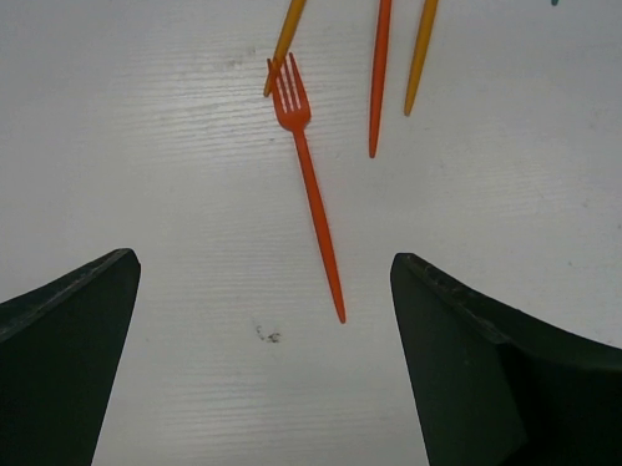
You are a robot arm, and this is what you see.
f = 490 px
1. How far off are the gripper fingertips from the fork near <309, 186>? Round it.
It measures 0.17 meters.
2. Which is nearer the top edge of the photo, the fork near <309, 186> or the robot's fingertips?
The fork near <309, 186> is nearer the top of the photo than the robot's fingertips.
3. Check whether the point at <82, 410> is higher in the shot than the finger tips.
No.
